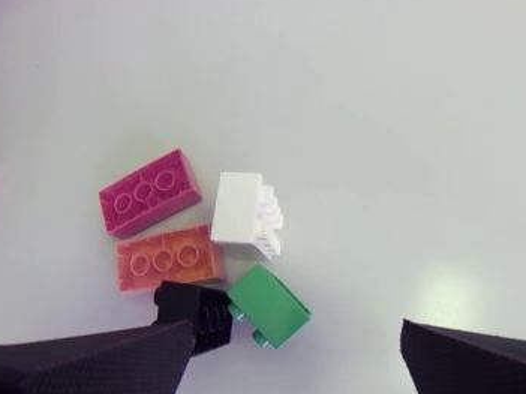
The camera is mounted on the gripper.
the green brick length estimate	1.2 in
true width of the green brick	0.8 in
depth of the green brick	5.3 in
